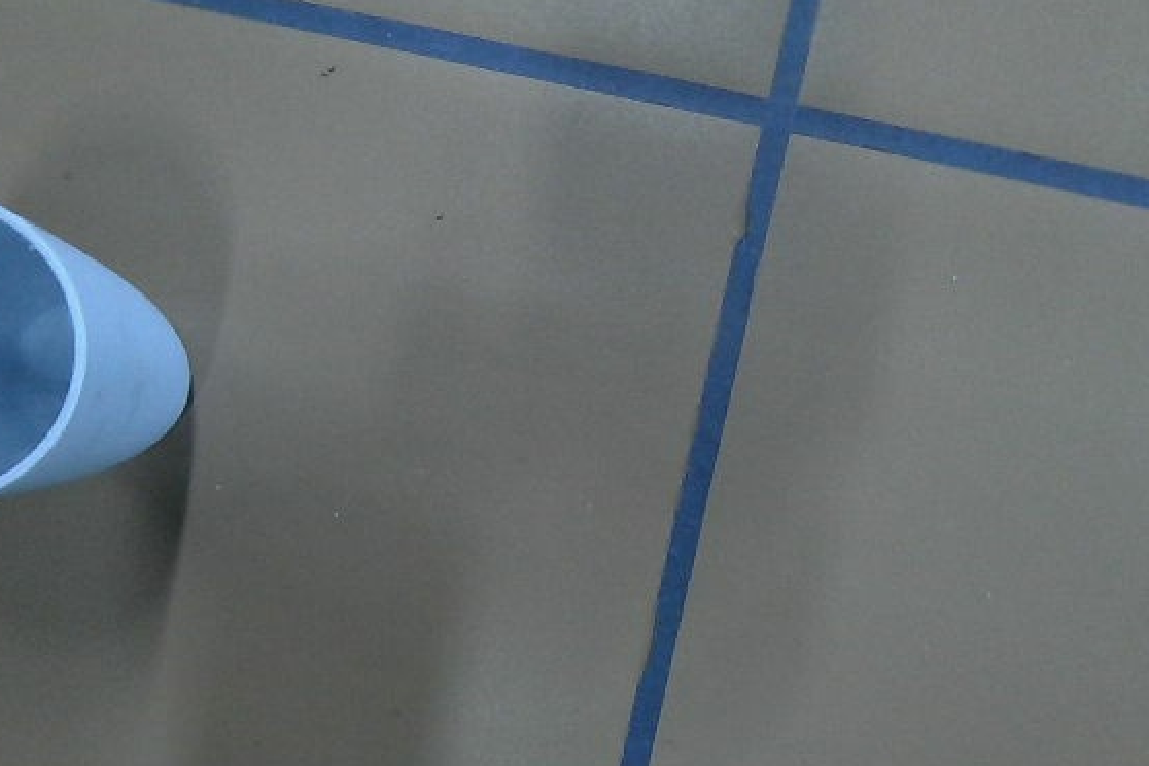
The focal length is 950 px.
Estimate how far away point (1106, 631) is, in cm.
33.3
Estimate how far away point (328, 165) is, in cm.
33.5
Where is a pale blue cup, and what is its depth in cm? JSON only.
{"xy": [27, 373], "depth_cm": 31.6}
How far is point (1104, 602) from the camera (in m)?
0.333
